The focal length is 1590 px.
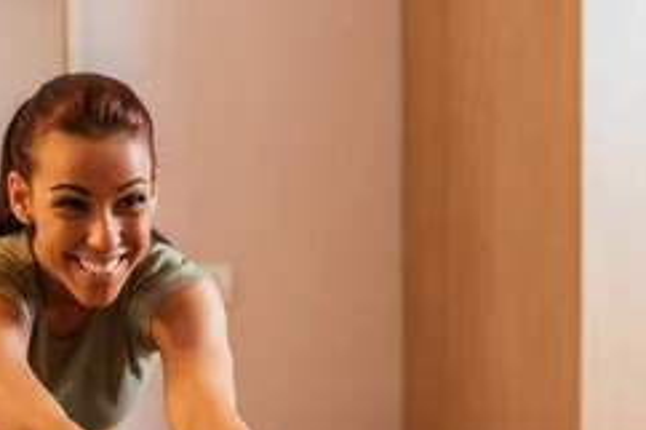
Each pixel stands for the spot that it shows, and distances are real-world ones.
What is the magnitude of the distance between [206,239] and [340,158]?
0.39 metres

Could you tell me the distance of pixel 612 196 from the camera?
328 centimetres

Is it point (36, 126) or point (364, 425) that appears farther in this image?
point (364, 425)

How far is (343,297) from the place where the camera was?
362 cm

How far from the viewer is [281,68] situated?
3.55m

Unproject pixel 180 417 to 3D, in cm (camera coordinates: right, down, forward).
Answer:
(-15, 21, 160)

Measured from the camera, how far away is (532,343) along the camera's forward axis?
335 cm

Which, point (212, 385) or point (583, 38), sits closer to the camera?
point (212, 385)

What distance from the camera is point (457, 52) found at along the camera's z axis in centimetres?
355

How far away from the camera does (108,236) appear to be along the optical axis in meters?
1.61

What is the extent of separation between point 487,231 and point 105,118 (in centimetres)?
193

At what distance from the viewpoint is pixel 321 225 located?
3597 millimetres

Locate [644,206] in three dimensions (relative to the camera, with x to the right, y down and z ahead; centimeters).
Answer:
(67, -2, 332)

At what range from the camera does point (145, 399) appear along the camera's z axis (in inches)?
131

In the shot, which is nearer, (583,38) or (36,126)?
(36,126)

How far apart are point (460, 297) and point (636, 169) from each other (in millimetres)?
489

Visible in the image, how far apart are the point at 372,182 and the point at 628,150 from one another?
2.08 ft

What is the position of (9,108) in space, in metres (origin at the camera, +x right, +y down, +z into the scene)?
(-0.63, -0.21, 3.18)

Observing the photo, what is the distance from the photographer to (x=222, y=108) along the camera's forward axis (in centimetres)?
348

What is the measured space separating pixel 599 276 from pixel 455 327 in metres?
0.41

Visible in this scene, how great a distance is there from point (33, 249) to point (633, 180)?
6.05 ft
